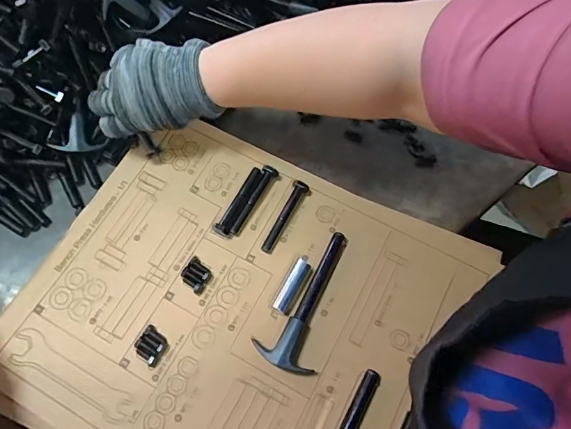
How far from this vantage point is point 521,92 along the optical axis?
22.7 cm

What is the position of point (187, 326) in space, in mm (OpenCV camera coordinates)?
(-86, 99, 372)

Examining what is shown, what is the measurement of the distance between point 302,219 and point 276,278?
2.47 inches

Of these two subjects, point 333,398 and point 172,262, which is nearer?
point 333,398

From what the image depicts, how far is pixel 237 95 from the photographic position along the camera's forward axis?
355 mm

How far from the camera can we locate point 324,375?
0.356m

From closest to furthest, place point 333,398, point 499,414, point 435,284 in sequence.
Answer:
point 499,414 < point 333,398 < point 435,284

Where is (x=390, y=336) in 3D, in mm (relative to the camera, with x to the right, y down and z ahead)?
(93, 108, 371)

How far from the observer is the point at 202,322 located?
1.223 ft

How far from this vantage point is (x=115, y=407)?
344 mm

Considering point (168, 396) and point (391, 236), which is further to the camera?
point (391, 236)

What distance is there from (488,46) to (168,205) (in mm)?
302

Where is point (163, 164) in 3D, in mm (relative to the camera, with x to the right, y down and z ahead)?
(-124, -51, 428)

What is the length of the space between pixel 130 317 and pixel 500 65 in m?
0.340

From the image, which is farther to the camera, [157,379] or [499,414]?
[157,379]

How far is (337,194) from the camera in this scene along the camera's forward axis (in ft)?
1.364

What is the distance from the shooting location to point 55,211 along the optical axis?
1.378ft

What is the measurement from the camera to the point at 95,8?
0.423m

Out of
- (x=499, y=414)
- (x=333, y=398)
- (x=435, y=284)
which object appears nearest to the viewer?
(x=499, y=414)

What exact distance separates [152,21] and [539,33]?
35.2 cm

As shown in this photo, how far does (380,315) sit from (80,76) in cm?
37.3

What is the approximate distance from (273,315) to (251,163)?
15.2 centimetres

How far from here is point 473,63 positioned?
0.778ft
